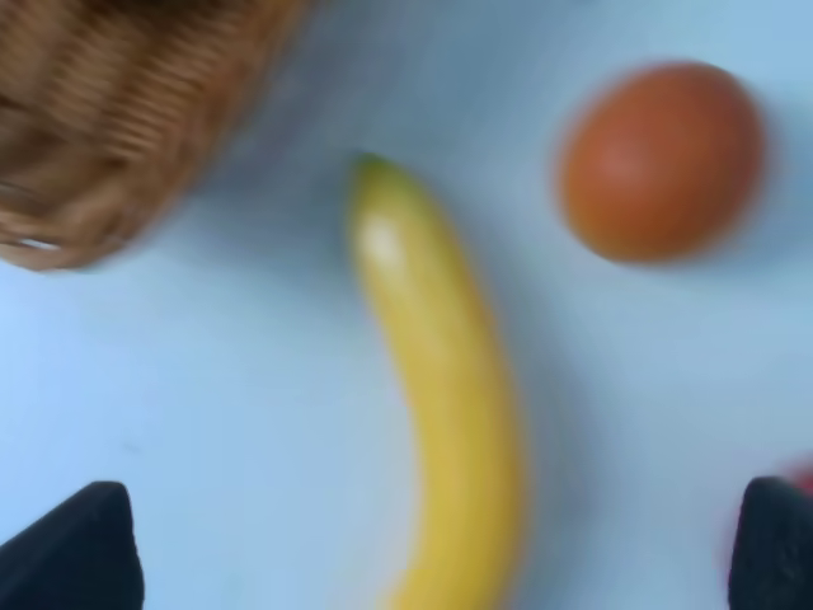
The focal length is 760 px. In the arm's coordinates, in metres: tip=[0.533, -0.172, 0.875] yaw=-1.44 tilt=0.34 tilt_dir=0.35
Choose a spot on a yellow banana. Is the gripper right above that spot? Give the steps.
Yellow banana: pixel (438, 383)
Spot straight below the gripper: (449, 381)
Offset right in the image ≈ -0.003 m
Offset up in the image ≈ -0.001 m
Image right, in the arm's axes = (cos(yaw), sin(yaw)) = (cos(-1.44), sin(-1.44)) = (0.130, -0.991)
Image up, in the arm's axes = (-sin(yaw), cos(yaw)) = (0.991, 0.130)
Move = offset right × image right + offset up × image up = -0.003 × (0.130, -0.991) + (-0.001) × (0.991, 0.130) = (-0.001, 0.003) m
Target = tip + move = (0.533, -0.172) + (-0.001, 0.003) = (0.532, -0.169) m
Distance to move = √((-0.001)² + 0.003²) = 0.003 m
Lined up (within 0.02 m)? 0.003 < 0.02, so yes
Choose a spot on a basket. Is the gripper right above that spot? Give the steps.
Basket: pixel (116, 115)
Spot straight below the gripper: (449, 381)
Offset right in the image ≈ -0.116 m
Offset up in the image ≈ 0.090 m
Image right, in the arm's axes = (cos(yaw), sin(yaw)) = (cos(-1.44), sin(-1.44)) = (0.130, -0.991)
Image up, in the arm's axes = (-sin(yaw), cos(yaw)) = (0.991, 0.130)
Move = offset right × image right + offset up × image up = -0.116 × (0.130, -0.991) + 0.090 × (0.991, 0.130) = (0.074, 0.127) m
Target = tip + move = (0.533, -0.172) + (0.074, 0.127) = (0.607, -0.045) m
Distance to move = √(0.074² + 0.127²) = 0.147 m
Lined up (within 0.02 m)? 0.147 ≥ 0.02, so no
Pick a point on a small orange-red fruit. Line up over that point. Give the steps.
Small orange-red fruit: pixel (659, 158)
Spot straight below the gripper: (449, 381)
Offset right in the image ≈ 0.061 m
Offset up in the image ≈ 0.067 m
Image right, in the arm's axes = (cos(yaw), sin(yaw)) = (cos(-1.44), sin(-1.44)) = (0.130, -0.991)
Image up, in the arm's axes = (-sin(yaw), cos(yaw)) = (0.991, 0.130)
Move = offset right × image right + offset up × image up = 0.061 × (0.130, -0.991) + 0.067 × (0.991, 0.130) = (0.074, -0.052) m
Target = tip + move = (0.533, -0.172) + (0.074, -0.052) = (0.607, -0.224) m
Distance to move = √(0.074² + (-0.052)²) = 0.090 m
Lined up already (within 0.02 m)? 0.090 ≥ 0.02, so no
